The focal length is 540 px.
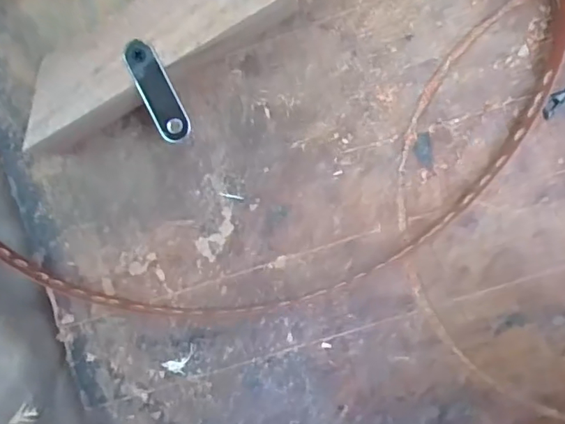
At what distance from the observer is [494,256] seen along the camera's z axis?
0.310 metres

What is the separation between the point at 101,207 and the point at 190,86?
9.0 cm

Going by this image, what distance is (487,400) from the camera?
1.041 ft

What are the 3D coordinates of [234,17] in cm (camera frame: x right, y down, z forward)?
(-2.4, -9.6, 26.8)

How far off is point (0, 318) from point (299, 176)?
0.218 meters

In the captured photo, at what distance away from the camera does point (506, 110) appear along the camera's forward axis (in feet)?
0.995

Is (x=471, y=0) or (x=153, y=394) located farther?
(x=153, y=394)

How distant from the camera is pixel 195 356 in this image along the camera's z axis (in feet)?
1.068

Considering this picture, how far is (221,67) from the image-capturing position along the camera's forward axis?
0.313 metres

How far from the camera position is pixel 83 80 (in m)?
0.277

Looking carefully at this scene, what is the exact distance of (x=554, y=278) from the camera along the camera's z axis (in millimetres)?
307

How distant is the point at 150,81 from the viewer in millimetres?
277

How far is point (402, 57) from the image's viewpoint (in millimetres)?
305

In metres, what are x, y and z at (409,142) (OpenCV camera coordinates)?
(0.072, -0.040, 0.308)

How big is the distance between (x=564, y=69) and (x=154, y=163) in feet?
0.789

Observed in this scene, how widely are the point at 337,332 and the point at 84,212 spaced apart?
0.167 meters

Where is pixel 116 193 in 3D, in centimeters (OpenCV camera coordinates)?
(-10.0, -1.1, 32.4)

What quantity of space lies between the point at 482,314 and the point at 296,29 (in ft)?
0.643

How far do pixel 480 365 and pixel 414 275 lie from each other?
2.56 inches
